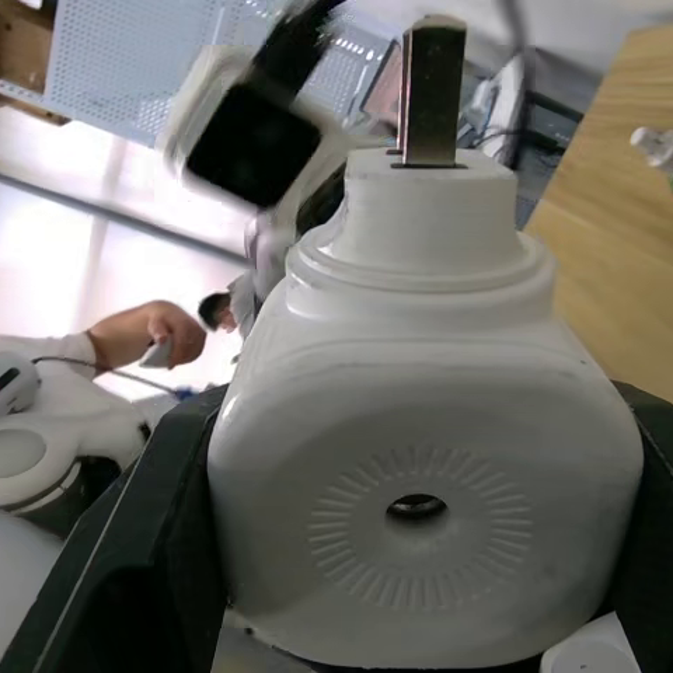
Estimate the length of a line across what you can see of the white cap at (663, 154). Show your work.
Physical span ≈ 2.8 cm
Opposite edges: (662, 170), (666, 130)
Span in pixels = √((666 - 662)² + (170 - 130)²) = 40 px
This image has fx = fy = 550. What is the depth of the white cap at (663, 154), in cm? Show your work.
Depth = focal length · physical span / span in pixels = 550 · 2.8 / 40 = 38.5 cm
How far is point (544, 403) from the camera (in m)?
0.063
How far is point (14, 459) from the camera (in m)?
0.295
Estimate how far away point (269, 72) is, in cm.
18.6
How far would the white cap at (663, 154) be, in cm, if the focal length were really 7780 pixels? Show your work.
Depth = focal length · physical span / span in pixels = 7780 · 2.8 / 40 = 544.6 cm
